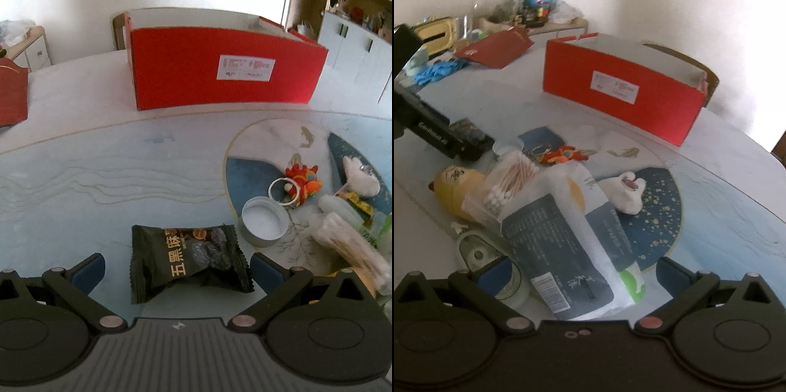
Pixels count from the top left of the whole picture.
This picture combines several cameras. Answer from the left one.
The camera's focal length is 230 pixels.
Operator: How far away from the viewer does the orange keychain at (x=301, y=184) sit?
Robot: 200 millimeters
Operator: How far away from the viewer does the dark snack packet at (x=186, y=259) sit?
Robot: 132 millimeters
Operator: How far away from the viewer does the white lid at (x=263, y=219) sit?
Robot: 175 millimeters
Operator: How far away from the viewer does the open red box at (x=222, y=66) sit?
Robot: 239 millimeters
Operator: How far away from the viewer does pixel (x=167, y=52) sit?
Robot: 207 millimeters
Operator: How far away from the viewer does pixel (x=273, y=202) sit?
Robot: 182 millimeters
